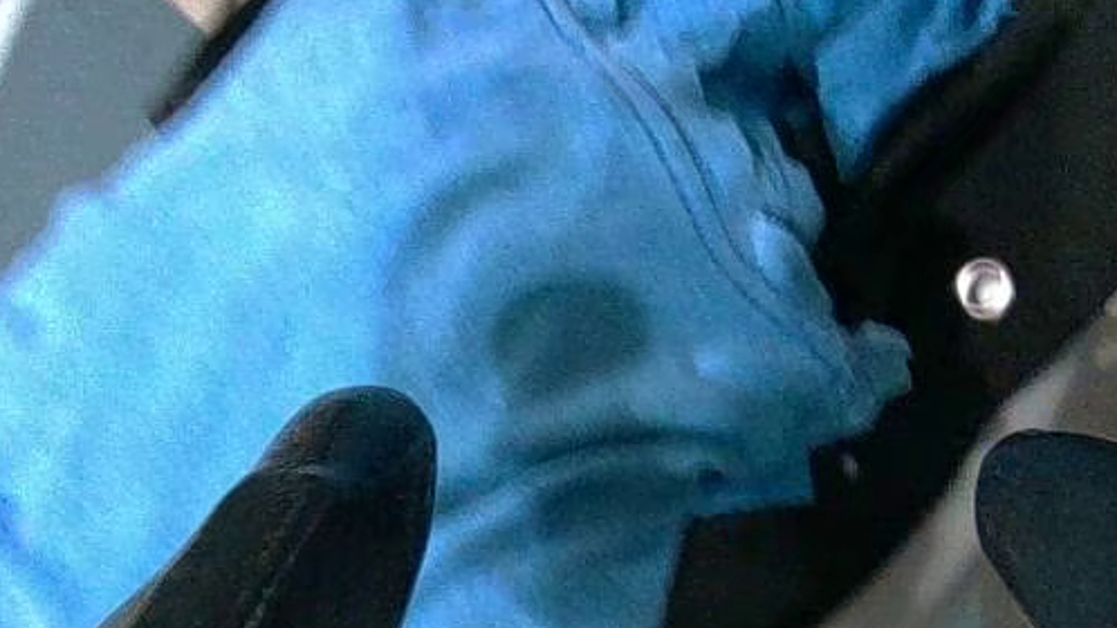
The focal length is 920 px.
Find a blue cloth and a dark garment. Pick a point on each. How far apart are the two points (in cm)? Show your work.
Blue cloth: pixel (485, 180), depth ~ 17.6 cm
Dark garment: pixel (1064, 153), depth ~ 21.1 cm
Gap across the image ~ 12.8 cm
Depth gap = 21.1 - 17.6 = 3.5 cm
Distance = sqrt(gap across the image**2 + depth gap**2) = sqrt(12.8**2 + 3.5**2) = 13.3 cm
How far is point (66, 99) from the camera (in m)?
0.370
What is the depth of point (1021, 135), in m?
0.214
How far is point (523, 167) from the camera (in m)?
0.179
